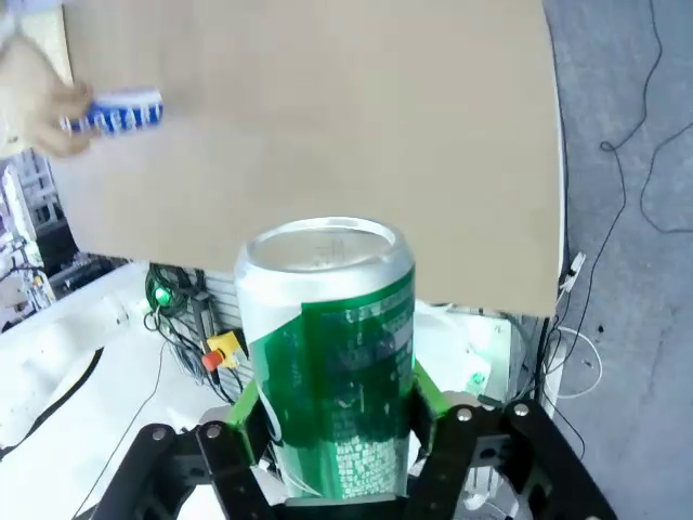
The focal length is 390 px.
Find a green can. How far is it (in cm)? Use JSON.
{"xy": [326, 284], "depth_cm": 9.3}
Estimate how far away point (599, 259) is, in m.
1.027
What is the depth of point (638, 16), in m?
0.645
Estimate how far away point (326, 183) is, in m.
0.374
